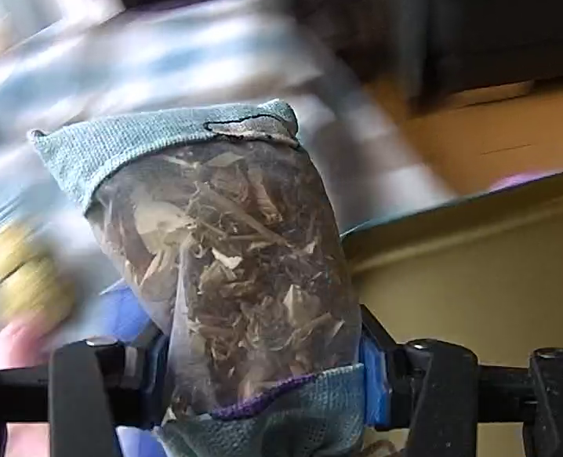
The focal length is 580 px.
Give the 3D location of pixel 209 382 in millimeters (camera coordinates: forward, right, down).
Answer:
(108, -13, 29)

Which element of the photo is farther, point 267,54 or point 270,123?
point 267,54

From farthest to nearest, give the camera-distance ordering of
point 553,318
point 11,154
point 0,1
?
point 0,1 > point 11,154 > point 553,318

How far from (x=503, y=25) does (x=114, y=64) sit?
69.7 cm

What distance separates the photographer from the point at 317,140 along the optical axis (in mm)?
562

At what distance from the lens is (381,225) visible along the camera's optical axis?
15.36 inches

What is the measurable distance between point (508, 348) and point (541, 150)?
0.789m

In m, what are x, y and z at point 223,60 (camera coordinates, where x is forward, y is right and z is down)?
(0.692, -0.070, -0.204)

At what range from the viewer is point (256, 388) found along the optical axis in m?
0.108

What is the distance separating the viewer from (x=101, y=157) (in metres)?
0.119

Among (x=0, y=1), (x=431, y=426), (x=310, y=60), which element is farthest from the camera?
(x=0, y=1)

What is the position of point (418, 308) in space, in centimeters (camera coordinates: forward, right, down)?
(36.8, 8.8, 5.2)

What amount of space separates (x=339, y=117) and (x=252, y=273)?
0.616m

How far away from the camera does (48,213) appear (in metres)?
0.551

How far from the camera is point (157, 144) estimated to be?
0.391 ft

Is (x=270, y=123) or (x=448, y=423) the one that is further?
(x=270, y=123)

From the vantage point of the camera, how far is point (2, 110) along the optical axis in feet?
2.334

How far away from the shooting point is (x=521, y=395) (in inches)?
3.41

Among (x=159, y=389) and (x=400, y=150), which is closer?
(x=159, y=389)

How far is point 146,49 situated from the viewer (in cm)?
77.5

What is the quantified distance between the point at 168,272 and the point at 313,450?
4.5 centimetres

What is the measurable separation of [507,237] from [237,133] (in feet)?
1.027

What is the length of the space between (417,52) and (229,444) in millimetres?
1082
